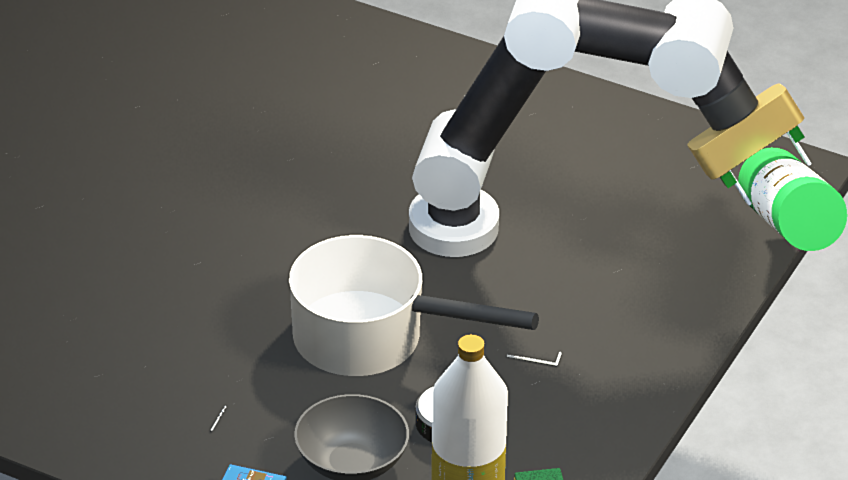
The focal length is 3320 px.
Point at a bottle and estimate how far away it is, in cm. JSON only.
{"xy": [469, 418], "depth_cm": 385.9}
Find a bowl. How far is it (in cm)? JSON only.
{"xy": [351, 437], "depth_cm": 416.3}
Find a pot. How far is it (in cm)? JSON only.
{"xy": [370, 306], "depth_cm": 435.5}
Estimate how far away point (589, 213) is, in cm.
451.1
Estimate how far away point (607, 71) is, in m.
5.77
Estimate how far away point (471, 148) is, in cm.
433.9
